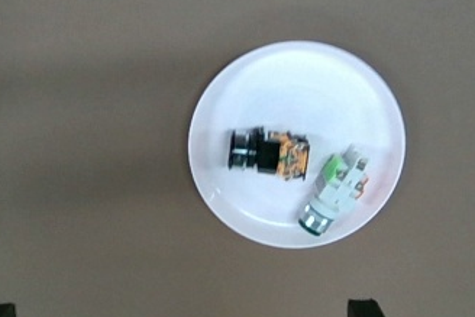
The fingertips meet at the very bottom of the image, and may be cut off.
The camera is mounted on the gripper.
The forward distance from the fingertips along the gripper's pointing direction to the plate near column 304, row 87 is 32.0 cm.
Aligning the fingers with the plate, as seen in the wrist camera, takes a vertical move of 4.0 cm up.
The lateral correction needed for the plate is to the right.
